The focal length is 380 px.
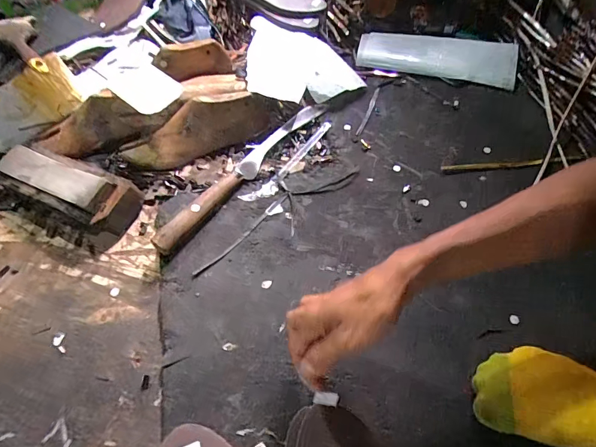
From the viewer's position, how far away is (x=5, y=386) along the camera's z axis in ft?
1.634

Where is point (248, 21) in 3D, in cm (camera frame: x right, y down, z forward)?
(-10.0, -40.8, 76.6)

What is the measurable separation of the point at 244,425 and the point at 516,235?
355mm

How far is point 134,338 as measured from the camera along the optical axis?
1.674 feet

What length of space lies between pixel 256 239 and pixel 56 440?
0.334 meters

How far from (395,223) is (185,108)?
1.229 ft

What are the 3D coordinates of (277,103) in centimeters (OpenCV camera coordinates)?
(-3.3, -20.0, 63.5)

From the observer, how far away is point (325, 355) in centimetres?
34.6

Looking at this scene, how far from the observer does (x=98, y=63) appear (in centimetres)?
79.8

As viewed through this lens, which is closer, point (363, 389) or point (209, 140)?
point (363, 389)

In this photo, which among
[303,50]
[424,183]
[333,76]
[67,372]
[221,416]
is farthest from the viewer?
[303,50]

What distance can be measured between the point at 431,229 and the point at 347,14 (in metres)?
0.522

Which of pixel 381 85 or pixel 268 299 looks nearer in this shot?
pixel 268 299

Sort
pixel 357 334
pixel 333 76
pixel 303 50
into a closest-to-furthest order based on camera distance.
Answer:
1. pixel 357 334
2. pixel 333 76
3. pixel 303 50

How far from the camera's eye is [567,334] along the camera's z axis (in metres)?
0.476

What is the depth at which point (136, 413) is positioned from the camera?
0.470 metres

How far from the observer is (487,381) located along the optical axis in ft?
1.425

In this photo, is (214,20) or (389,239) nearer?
(389,239)

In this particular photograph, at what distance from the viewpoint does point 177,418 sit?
1.495 feet

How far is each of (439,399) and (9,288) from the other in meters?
0.598

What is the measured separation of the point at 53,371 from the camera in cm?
50.0

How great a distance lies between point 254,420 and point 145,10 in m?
0.836

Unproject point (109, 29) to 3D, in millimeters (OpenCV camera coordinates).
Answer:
(-420, -433, 860)
